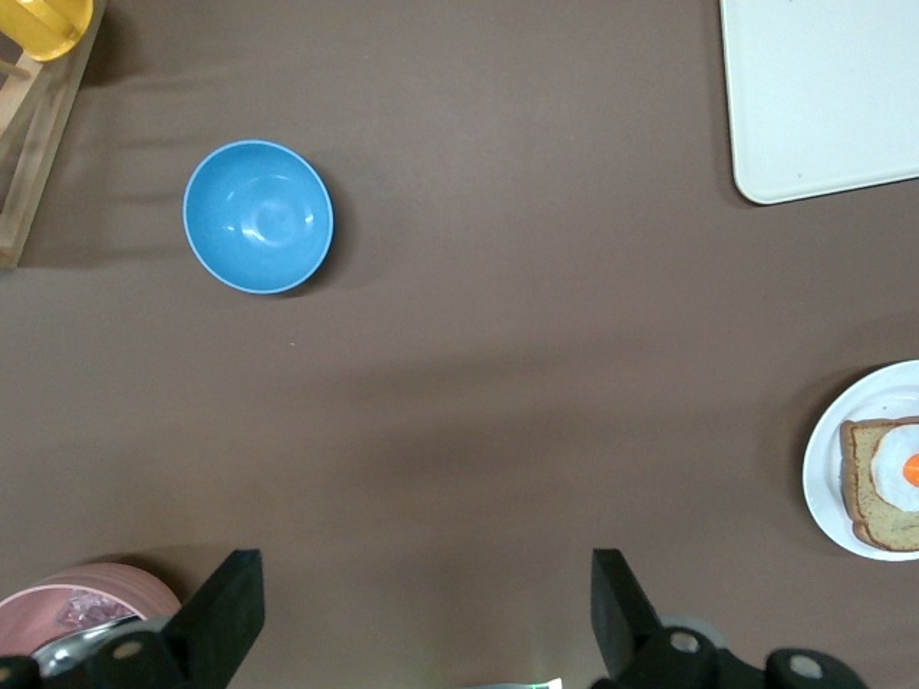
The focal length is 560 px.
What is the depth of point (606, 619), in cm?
13.1
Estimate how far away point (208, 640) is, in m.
0.119
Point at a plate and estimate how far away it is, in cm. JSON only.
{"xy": [826, 475], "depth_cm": 58.3}
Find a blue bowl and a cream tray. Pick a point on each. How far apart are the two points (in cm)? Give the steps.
Blue bowl: at (259, 218), depth ≈ 53.9 cm
Cream tray: at (826, 101), depth ≈ 52.5 cm
Offset in the image plane ≈ 55.5 cm
Depth offset = 53.9 - 52.5 = 1.4 cm
Distance = sqrt(offset in the image plane^2 + depth offset^2) = sqrt(55.5^2 + 1.4^2) = 55.5 cm
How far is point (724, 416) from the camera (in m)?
0.586
